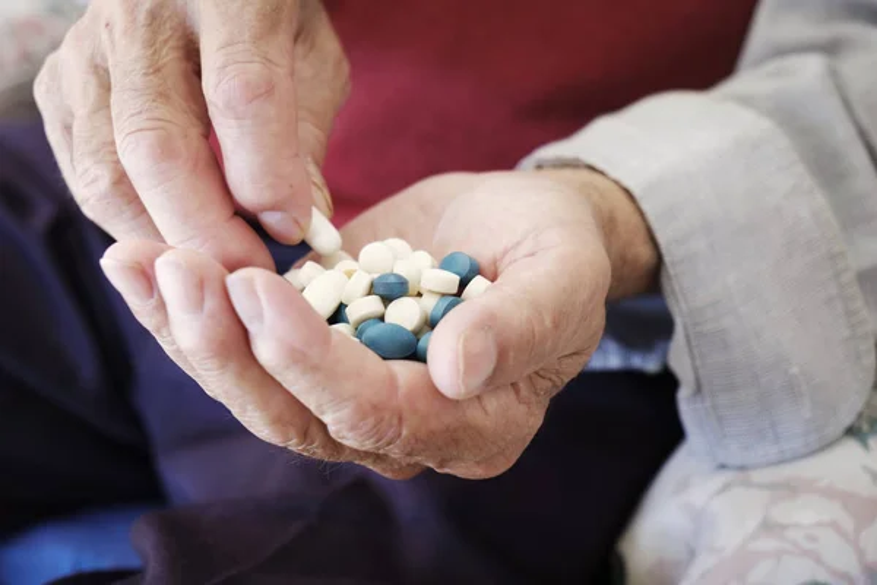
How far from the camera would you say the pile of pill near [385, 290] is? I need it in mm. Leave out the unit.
379
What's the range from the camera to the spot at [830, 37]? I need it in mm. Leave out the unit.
493
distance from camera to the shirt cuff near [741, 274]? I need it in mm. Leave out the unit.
419
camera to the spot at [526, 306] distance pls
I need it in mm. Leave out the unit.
323
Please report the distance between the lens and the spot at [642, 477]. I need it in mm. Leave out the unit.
463
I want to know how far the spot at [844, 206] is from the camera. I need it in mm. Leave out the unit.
442
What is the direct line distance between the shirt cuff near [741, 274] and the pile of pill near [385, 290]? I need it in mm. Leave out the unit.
130
